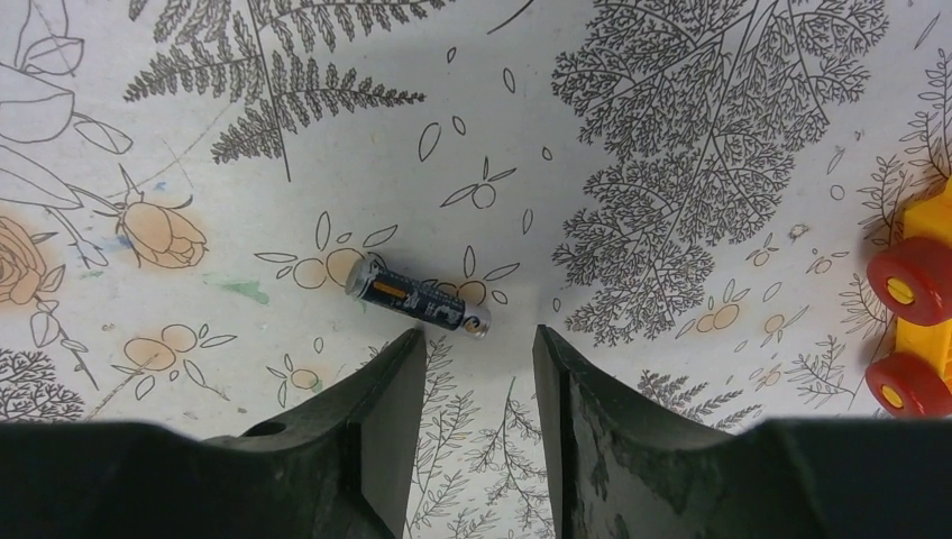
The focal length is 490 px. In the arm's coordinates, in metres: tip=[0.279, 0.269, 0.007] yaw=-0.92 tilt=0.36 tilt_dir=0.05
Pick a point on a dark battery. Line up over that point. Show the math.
Dark battery: at (378, 285)
Going straight down, the gripper lands at: (477, 334)
Gap right in the image ≈ -0.027 m
Gap up in the image ≈ 0.023 m
Image right, in the arm's axes = (cos(yaw), sin(yaw)) = (cos(-0.92), sin(-0.92)) = (0.606, -0.796)
Image up, in the arm's axes = (-sin(yaw), cos(yaw)) = (0.796, 0.606)
Move = gap right × image right + gap up × image up = -0.027 × (0.606, -0.796) + 0.023 × (0.796, 0.606) = (0.002, 0.035) m
Target = tip + move = (0.279, 0.269) + (0.002, 0.035) = (0.281, 0.304) m
Length of the move = √(0.002² + 0.035²) = 0.035 m
Lined up before moving (within 0.02 m)? 0.035 ≥ 0.02, so no
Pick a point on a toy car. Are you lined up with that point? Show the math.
Toy car: at (911, 270)
Going straight down, the gripper lands at: (477, 334)
Gap right in the image ≈ 0.135 m
Gap up in the image ≈ 0.014 m
Image right, in the arm's axes = (cos(yaw), sin(yaw)) = (cos(-0.92), sin(-0.92)) = (0.606, -0.796)
Image up, in the arm's axes = (-sin(yaw), cos(yaw)) = (0.796, 0.606)
Move = gap right × image right + gap up × image up = 0.135 × (0.606, -0.796) + 0.014 × (0.796, 0.606) = (0.093, -0.099) m
Target = tip + move = (0.279, 0.269) + (0.093, -0.099) = (0.372, 0.170) m
Length of the move = √(0.093² + (-0.099)²) = 0.136 m
Lined up (within 0.02 m)? 0.136 ≥ 0.02, so no
